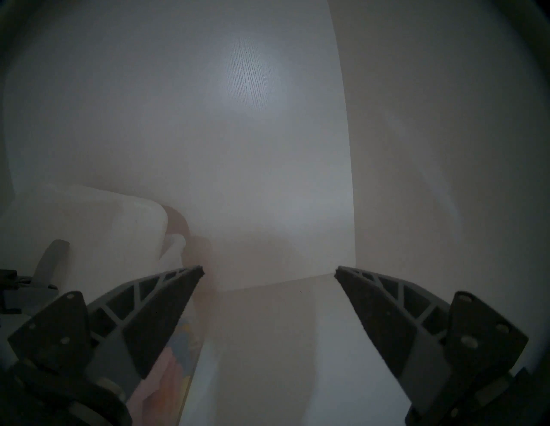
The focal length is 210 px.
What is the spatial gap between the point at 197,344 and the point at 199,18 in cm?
65.5

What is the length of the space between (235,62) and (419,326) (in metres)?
0.490

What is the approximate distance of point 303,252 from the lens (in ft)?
1.755

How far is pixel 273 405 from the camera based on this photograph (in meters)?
0.263

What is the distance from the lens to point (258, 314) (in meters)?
0.460

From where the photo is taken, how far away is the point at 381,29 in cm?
23.9

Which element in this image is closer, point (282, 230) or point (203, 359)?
point (203, 359)

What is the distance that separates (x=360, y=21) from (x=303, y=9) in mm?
157

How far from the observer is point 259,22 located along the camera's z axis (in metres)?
0.369

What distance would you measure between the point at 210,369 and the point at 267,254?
0.278 metres

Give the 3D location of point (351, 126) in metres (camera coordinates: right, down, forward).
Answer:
(0.168, -0.176, 0.426)

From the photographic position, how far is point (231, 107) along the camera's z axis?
1.387 feet

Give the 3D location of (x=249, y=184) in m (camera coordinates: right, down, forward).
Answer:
(-0.052, -0.059, 0.476)

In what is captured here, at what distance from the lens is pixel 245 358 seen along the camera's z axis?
356 millimetres

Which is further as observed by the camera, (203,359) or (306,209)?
(306,209)

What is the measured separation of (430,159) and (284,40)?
36.2 centimetres

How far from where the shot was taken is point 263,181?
0.475 metres

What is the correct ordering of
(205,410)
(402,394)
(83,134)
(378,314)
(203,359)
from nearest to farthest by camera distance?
(378,314)
(402,394)
(205,410)
(203,359)
(83,134)

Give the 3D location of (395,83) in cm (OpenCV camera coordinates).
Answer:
(16.7, -17.1, 25.2)

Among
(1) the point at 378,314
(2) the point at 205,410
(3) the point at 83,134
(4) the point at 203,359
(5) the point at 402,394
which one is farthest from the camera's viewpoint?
(3) the point at 83,134

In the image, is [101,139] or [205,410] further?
[101,139]

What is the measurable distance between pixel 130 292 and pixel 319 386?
0.340 metres

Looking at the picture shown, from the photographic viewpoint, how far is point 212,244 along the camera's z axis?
518mm
